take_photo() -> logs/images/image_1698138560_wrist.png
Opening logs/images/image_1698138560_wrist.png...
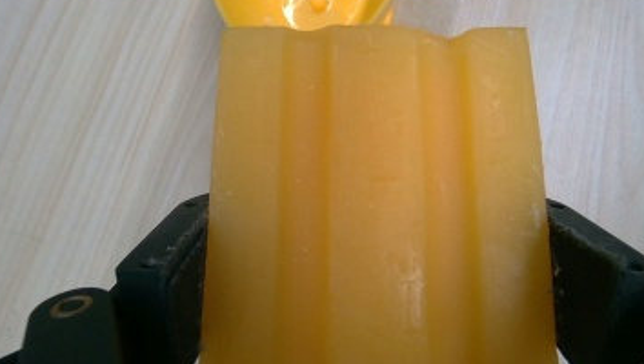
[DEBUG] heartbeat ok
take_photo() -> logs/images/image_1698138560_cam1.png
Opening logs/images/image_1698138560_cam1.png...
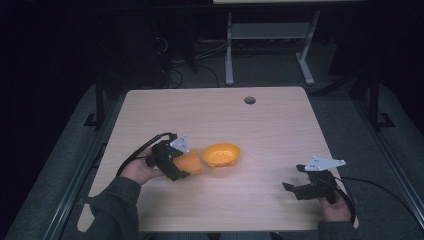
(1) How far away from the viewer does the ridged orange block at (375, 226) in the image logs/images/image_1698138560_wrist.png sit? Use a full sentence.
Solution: The camera sees the ridged orange block at (375, 226) in the image logs/images/image_1698138560_wrist.png at a depth of 3.0 inches.
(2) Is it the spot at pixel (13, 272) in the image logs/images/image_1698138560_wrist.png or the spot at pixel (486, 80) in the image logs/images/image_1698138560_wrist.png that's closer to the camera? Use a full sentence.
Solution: From the camera's viewpoint, the closer of the spot at pixel (13, 272) in the image logs/images/image_1698138560_wrist.png and the spot at pixel (486, 80) in the image logs/images/image_1698138560_wrist.png is the spot at pixel (486, 80) in the image logs/images/image_1698138560_wrist.png.
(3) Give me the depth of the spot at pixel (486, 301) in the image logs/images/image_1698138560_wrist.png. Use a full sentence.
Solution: The spot at pixel (486, 301) in the image logs/images/image_1698138560_wrist.png appears at a camera distance of 2.9 inches.
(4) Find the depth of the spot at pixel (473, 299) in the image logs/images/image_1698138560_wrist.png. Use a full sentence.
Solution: The depth at the spot at pixel (473, 299) in the image logs/images/image_1698138560_wrist.png is 2.9 inches.
